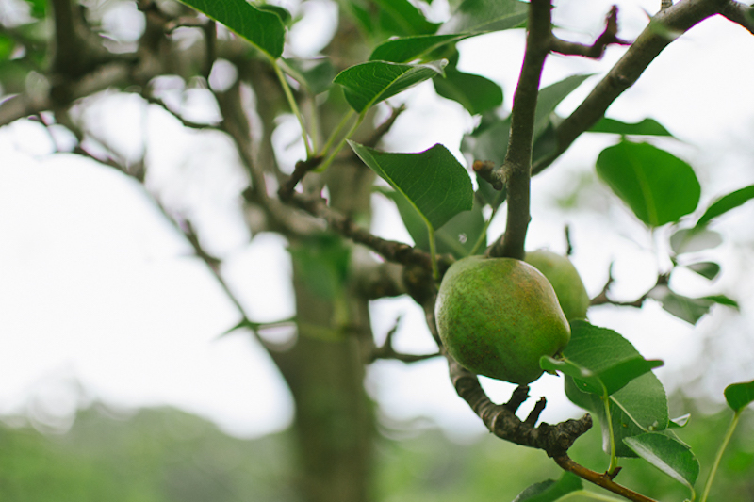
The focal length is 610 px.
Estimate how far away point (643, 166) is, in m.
0.378
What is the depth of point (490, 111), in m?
0.390
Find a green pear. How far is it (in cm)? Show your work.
Position in the image: (499, 317)
Edge pixels: (445, 276), (553, 355)
Size in pixels = sqrt((553 - 445)**2 + (355 - 276)**2) = 134 px
Actual size ~ 5.8 cm
Depth = focal length * actual size / size in pixels = 610 * 5.8 / 134 = 26.4 cm
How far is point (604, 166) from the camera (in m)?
0.384
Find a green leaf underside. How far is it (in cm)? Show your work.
Position in the image: (624, 401)
Edge pixels: (575, 321), (645, 431)
Size in pixels = sqrt((645 - 575)**2 + (431 - 321)**2) = 130 px
Actual size ~ 5.7 cm
Depth = focal length * actual size / size in pixels = 610 * 5.7 / 130 = 26.7 cm
